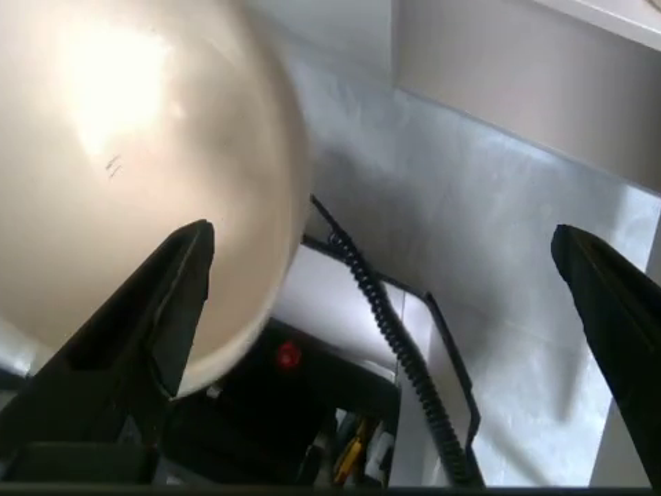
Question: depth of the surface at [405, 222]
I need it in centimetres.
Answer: Approx. 69.5 centimetres

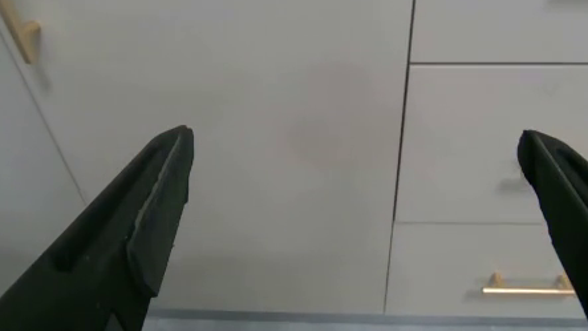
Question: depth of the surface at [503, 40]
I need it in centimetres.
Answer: Approx. 36.8 centimetres

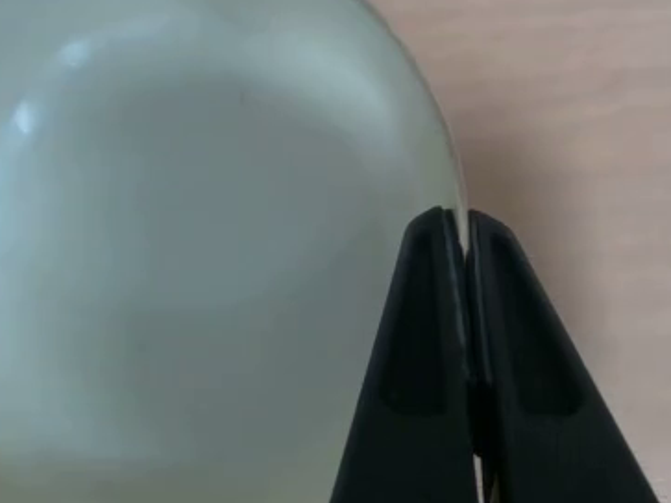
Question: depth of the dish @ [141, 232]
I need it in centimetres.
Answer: Approx. 16.2 centimetres

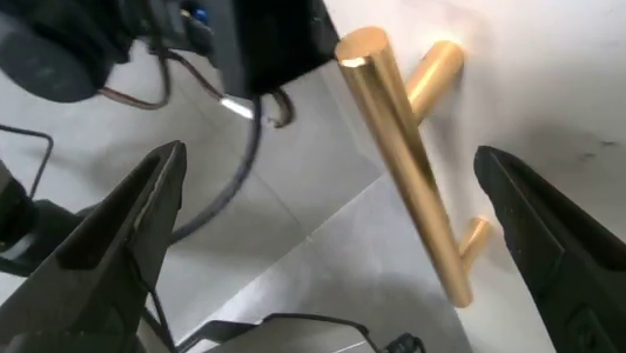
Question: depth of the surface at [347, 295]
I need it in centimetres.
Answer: Approx. 80.4 centimetres

